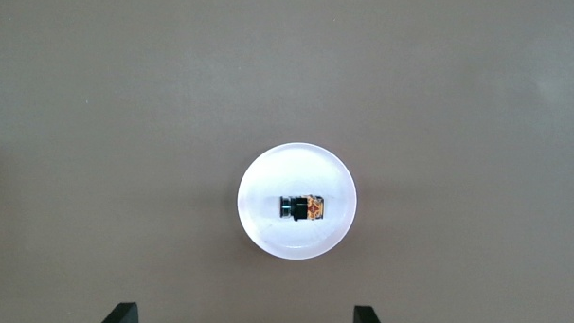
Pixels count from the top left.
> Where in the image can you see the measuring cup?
not in frame
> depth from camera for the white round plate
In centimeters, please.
59.1 cm
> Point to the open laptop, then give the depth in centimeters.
not visible
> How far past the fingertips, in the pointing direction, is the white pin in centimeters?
not in this picture
